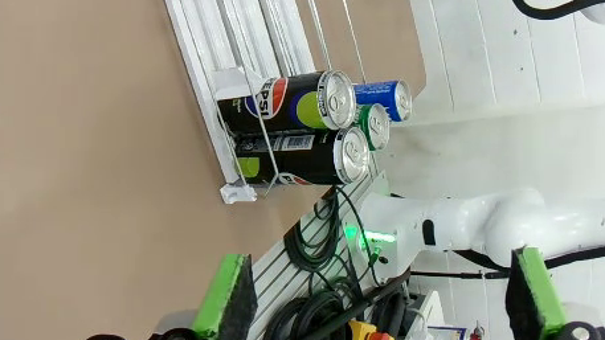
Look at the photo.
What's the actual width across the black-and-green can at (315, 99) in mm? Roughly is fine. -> 49
